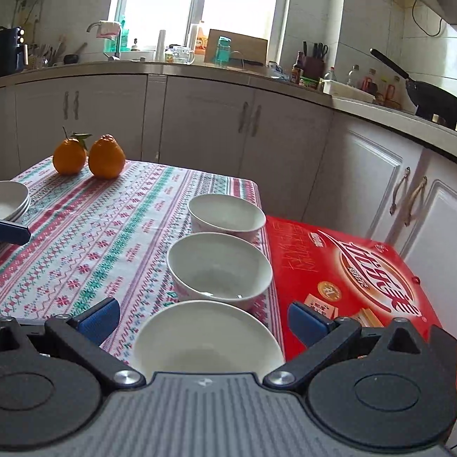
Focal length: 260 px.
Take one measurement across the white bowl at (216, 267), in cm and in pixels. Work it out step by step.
Real span ~ 10.8 cm
Edge pixels: (166, 262), (272, 276)
Apparent span = sqrt((272 - 166)**2 + (276 - 262)**2) = 107 px
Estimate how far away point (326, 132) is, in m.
1.035
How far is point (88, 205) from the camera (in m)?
0.426
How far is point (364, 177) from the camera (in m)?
0.758
